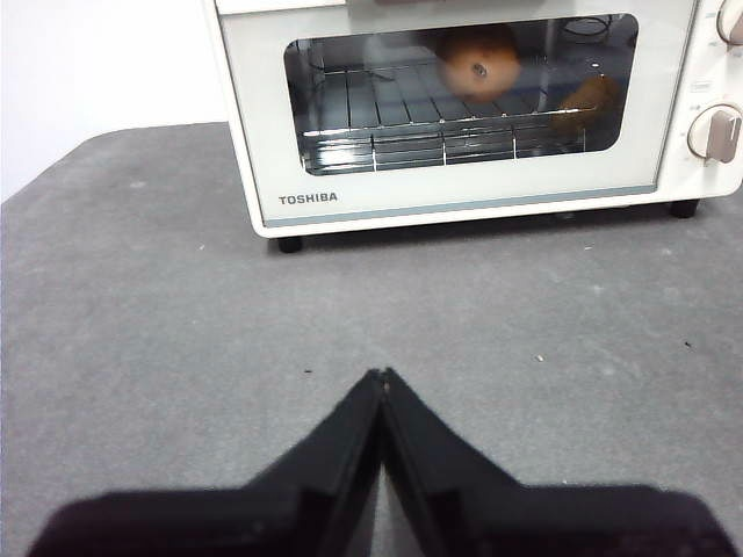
Input: Does reaching the oven at [464, 193] mean moving the hand left or right?
Output: right
Input: What is the depth gap between the gripper fingertips and the oven at [464, 193], along the approach direction only? A rough figure will do. Say it as you would aloud.
Output: twenty-eight centimetres
